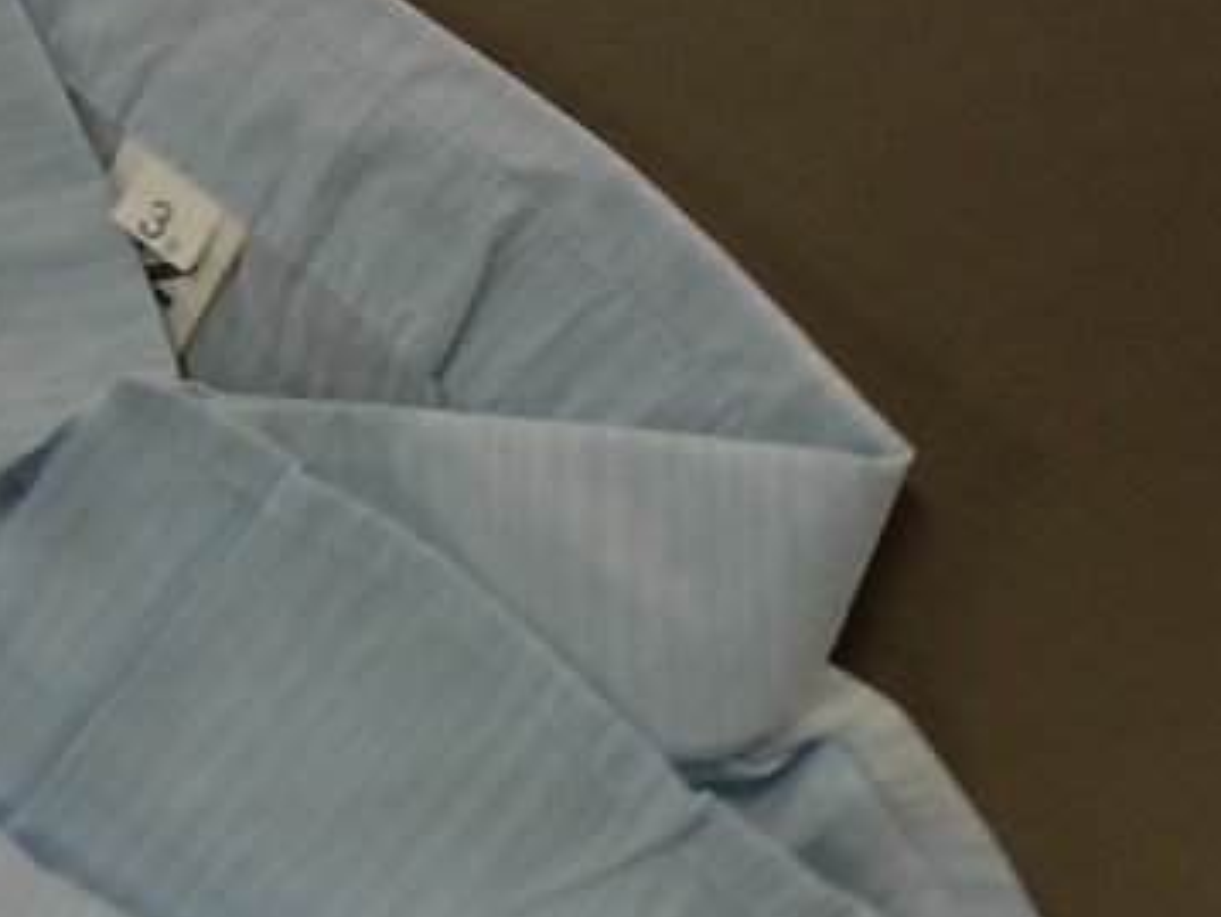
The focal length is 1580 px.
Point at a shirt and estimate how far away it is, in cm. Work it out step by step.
Pixel: (366, 652)
Endpoints: (52, 903), (587, 132)
Size in the image = sqrt((587 - 52)**2 + (903 - 132)**2) = 938 px
Real size ~ 14.2 cm
Depth = focal length * real size / size in the image = 1580 * 14.2 / 938 = 23.9 cm
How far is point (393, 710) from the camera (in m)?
0.23
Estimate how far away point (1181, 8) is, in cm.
21.8
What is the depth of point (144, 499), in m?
0.24
